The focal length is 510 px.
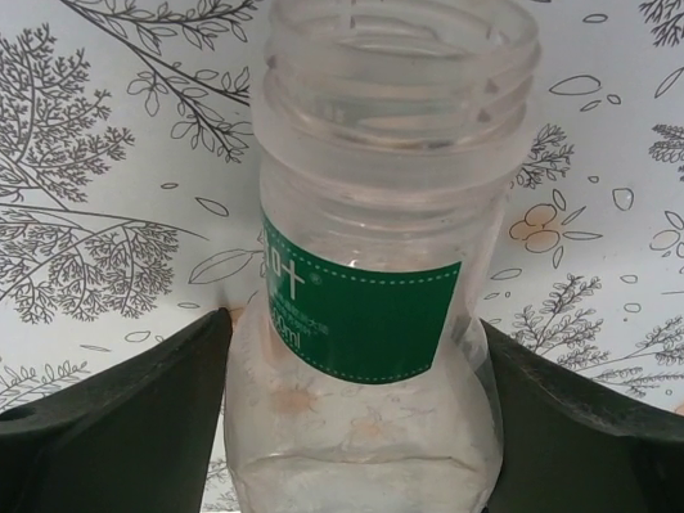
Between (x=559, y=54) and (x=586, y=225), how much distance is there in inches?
2.04

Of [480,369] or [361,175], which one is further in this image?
[480,369]

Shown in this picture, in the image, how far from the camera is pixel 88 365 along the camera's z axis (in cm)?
16.4

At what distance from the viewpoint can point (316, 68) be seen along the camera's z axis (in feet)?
0.31

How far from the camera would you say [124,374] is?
94mm

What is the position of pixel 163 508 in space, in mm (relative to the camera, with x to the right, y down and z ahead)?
(-34, 48, 96)

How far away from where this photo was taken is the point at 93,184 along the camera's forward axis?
0.12 metres

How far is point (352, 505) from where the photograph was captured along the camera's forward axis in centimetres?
11.5

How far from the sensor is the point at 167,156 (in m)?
0.11

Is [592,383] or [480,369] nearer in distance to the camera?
[592,383]

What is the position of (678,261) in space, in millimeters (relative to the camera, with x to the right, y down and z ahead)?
(101, 2, 149)

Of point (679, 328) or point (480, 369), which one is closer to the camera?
point (480, 369)

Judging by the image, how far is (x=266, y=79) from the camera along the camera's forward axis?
0.10 m

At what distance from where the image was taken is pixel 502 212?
12.8 centimetres

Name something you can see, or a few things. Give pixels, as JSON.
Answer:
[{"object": "tall bottle", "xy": [378, 274]}, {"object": "green label", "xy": [365, 319]}]

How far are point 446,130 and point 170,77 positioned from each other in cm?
5.7

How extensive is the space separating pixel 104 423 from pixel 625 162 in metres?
0.13

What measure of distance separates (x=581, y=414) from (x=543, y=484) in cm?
1.7
